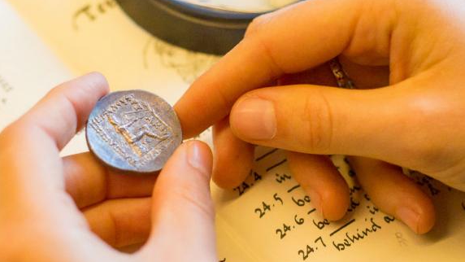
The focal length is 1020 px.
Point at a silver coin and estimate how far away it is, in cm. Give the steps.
Pixel: (133, 131)
Endpoints: (86, 124), (181, 137)
Apparent span = √((181 - 86)² + (137 - 124)²) = 96 px
Physical span ≈ 2.8 cm
Depth = focal length × physical span / apparent span = 1020 × 2.8 / 96 = 29.8 cm
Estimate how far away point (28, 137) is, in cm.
27.0
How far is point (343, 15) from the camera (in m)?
0.295
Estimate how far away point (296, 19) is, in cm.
29.8
